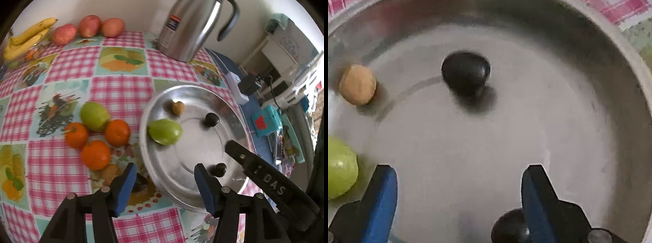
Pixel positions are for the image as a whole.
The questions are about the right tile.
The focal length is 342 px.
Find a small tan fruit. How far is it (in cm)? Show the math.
Location: (357, 83)
Edges: (349, 103), (367, 67)
Apparent size = √((367 - 349)² + (103 - 67)²) = 40 px
True size ≈ 2.6 cm
Depth = focal length · true size / apparent size = 342 · 2.6 / 40 = 22.2 cm
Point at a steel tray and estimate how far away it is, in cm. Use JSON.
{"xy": [625, 61], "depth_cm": 16.4}
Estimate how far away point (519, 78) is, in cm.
20.9
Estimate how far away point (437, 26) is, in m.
0.23
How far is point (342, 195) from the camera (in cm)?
20.0
